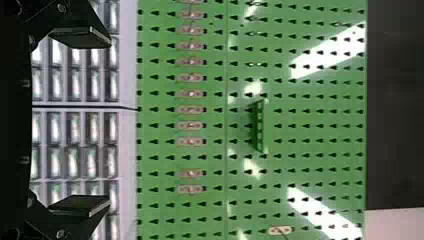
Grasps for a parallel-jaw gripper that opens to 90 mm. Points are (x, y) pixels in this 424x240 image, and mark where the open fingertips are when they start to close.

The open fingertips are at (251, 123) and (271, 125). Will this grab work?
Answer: Yes

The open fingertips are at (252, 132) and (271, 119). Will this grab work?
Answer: Yes

